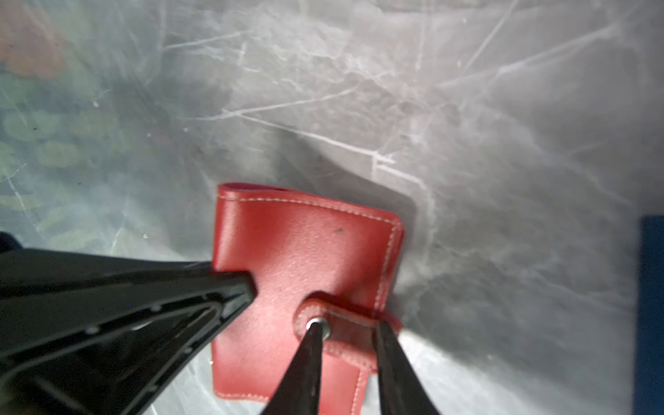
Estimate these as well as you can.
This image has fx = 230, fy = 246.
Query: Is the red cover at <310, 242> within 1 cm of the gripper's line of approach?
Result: No.
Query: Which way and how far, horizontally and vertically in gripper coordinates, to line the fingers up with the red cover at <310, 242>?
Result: Left by 1.4 cm; up by 2.8 cm.
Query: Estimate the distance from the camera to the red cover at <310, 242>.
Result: 10.0 cm.
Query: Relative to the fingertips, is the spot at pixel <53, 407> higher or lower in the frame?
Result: Lower.
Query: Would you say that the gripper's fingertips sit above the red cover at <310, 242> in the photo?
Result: No.
